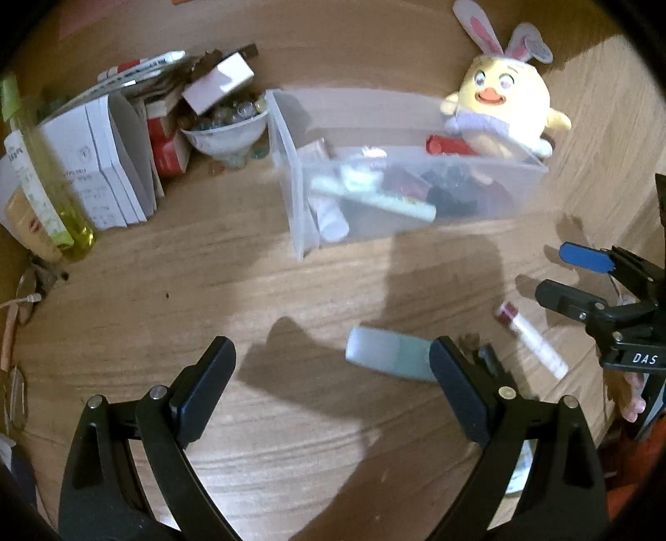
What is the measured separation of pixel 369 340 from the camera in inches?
5.38

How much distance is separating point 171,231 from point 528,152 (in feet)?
1.207

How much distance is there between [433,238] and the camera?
0.676 ft

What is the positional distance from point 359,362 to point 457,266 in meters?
0.115

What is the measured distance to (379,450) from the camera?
4.38 inches

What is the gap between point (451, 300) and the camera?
170 mm

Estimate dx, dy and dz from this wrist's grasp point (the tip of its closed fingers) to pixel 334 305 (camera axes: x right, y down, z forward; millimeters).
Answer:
(1, -11, 33)

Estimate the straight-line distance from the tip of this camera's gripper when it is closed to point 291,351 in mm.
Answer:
30

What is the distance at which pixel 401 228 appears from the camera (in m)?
0.201

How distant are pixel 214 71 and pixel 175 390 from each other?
0.887 ft

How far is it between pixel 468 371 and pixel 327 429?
0.081 meters

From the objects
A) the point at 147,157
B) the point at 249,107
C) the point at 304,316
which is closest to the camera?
the point at 304,316

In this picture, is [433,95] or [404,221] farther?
[433,95]

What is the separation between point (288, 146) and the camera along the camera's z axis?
13.0 centimetres

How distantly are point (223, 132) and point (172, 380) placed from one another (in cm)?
21.9

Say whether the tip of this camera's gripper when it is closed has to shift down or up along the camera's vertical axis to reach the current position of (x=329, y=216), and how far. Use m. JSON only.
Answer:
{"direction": "up", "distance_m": 0.069}

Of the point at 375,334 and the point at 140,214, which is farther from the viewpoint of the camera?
the point at 140,214

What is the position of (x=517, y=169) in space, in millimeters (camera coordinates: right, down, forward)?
(161, -87, 168)

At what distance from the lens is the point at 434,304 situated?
0.550ft

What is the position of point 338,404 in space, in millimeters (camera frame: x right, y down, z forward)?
(3, 74, 126)

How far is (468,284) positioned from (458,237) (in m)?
0.049

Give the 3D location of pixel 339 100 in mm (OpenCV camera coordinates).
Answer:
(7, -182, 233)

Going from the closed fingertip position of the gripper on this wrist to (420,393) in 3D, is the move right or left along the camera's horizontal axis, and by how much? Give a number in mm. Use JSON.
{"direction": "right", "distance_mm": 52}

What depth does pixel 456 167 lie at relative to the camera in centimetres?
15.3

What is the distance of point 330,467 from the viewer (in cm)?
10.4

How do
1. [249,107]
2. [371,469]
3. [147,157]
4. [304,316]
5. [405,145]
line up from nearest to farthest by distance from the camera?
[371,469]
[304,316]
[147,157]
[249,107]
[405,145]

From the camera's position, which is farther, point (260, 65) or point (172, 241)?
point (260, 65)
